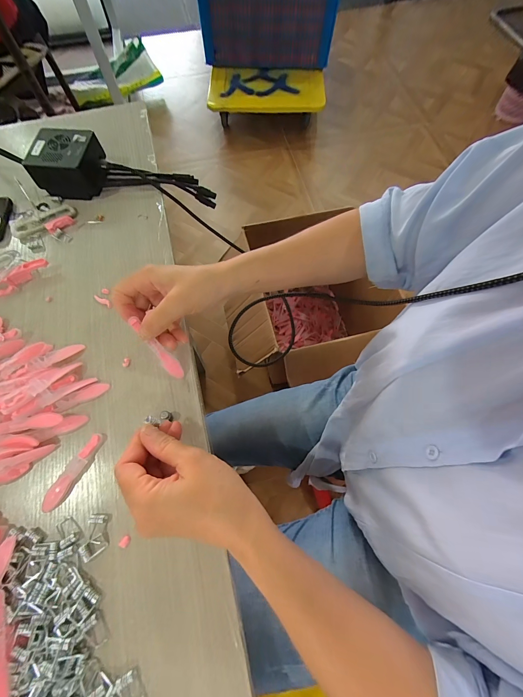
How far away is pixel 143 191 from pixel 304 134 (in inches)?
58.53

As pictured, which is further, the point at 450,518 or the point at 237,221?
the point at 237,221

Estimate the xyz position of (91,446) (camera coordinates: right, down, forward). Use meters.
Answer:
(-0.169, 0.097, 0.270)

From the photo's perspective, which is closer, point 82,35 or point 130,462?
point 130,462

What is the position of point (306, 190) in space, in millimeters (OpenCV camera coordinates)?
(208, -766, 1415)

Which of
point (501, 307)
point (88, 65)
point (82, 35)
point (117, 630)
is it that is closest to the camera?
point (501, 307)

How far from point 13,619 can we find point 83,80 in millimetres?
2263

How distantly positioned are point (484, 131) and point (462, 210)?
196.7 centimetres

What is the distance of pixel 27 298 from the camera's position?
0.34m

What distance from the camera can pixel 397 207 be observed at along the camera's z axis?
301 mm

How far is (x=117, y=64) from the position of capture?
1606mm

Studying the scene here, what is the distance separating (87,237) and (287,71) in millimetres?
1725

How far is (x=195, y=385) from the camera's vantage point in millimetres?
303

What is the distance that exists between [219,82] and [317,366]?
1.68 meters

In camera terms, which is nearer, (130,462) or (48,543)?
(130,462)

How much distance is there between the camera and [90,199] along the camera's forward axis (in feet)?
1.29

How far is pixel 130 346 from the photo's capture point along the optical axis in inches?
12.28

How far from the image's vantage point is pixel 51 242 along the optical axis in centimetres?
35.9

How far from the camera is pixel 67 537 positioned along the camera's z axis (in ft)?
0.80

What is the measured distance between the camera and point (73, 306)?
332mm

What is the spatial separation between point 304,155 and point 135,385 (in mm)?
1640

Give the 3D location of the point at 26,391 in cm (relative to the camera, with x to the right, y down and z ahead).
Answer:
(-23.2, 4.3, 26.6)

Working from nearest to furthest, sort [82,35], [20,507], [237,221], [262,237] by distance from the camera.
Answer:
[20,507], [262,237], [237,221], [82,35]
